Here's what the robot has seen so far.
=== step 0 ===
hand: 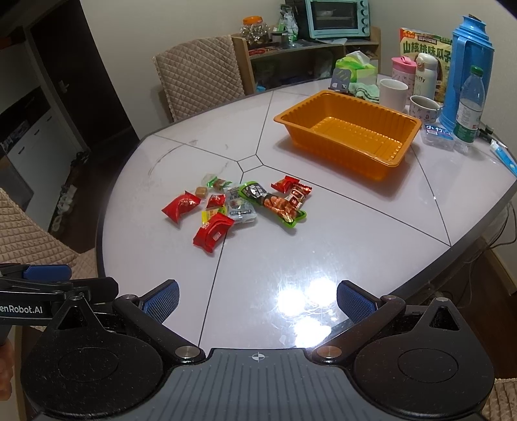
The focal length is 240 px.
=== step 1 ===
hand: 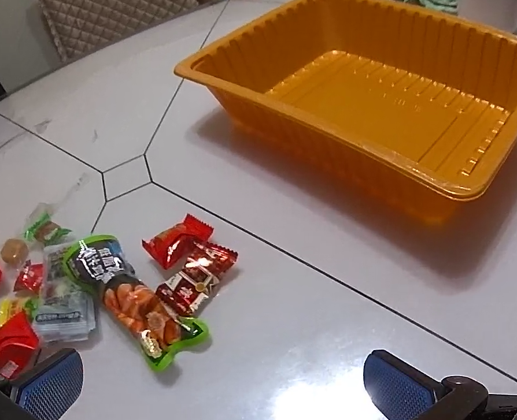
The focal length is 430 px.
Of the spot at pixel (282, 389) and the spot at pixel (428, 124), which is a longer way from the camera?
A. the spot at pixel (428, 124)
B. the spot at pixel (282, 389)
A. the spot at pixel (428, 124)

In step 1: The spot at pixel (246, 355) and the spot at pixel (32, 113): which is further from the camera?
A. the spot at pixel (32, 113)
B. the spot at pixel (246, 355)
A. the spot at pixel (32, 113)

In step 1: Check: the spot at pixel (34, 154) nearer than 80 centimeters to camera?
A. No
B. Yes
B. Yes

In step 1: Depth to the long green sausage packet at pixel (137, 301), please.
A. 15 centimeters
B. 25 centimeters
B. 25 centimeters

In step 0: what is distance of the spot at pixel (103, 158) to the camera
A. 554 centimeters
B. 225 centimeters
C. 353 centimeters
B. 225 centimeters

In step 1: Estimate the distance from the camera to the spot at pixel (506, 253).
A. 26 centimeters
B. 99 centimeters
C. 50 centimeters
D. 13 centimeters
A. 26 centimeters

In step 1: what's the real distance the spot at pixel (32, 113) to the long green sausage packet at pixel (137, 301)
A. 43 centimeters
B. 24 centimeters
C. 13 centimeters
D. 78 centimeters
A. 43 centimeters

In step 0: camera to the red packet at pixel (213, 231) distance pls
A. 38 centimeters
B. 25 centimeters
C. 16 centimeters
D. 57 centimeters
A. 38 centimeters

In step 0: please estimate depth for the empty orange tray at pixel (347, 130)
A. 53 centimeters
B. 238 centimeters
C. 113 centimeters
A. 53 centimeters

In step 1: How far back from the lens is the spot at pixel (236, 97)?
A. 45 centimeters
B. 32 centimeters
B. 32 centimeters

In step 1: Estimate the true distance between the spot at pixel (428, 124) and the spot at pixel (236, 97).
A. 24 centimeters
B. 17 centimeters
B. 17 centimeters

